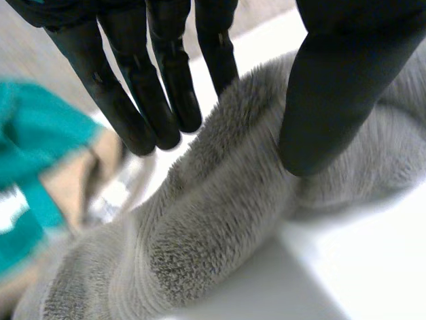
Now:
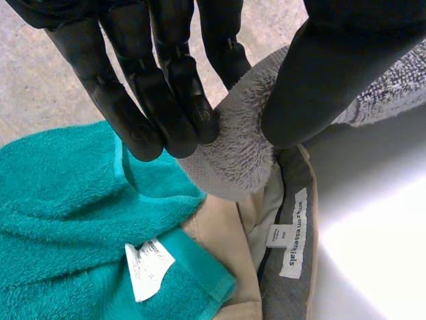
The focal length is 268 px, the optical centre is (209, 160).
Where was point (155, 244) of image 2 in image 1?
[15, 189]
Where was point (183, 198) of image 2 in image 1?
[44, 155]
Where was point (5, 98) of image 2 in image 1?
out of view
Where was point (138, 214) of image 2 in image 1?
[5, 163]
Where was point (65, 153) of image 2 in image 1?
out of view
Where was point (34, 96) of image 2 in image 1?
out of view
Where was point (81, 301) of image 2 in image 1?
out of view
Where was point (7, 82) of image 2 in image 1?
out of view
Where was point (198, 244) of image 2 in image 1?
[47, 192]
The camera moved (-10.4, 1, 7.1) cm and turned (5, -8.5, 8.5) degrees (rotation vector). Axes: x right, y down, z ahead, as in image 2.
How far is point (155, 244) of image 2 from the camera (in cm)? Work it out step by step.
Same point in image 1: (15, 189)
Lens distortion: small
Without the rotation = (15, 189) rotated by (-5, 8.5, -8.5) degrees = (75, 233)
Parallax in x = 75 - 155 = -80 px
Pixels from centre = 75 - 209 = -134 px
Depth = (focal length * move right - pixels from centre * move ahead) / parallax = (268 * (-10.4) - (-134) * 7.1) / (-80) = (-2787.2 - (-951.4)) / (-80) = -1835.8 / (-80) = 22.9 cm
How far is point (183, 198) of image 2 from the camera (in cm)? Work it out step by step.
Same point in image 1: (44, 155)
Lens distortion: small
Without the rotation = (44, 155) rotated by (-5, 8.5, -8.5) degrees = (96, 198)
Parallax in x = 96 - 183 = -87 px
Pixels from centre = 96 - 209 = -113 px
Depth = (focal length * move right - pixels from centre * move ahead) / parallax = (268 * (-10.4) - (-113) * 7.1) / (-87) = (-2787.2 - (-802.3)) / (-87) = -1984.9 / (-87) = 22.8 cm
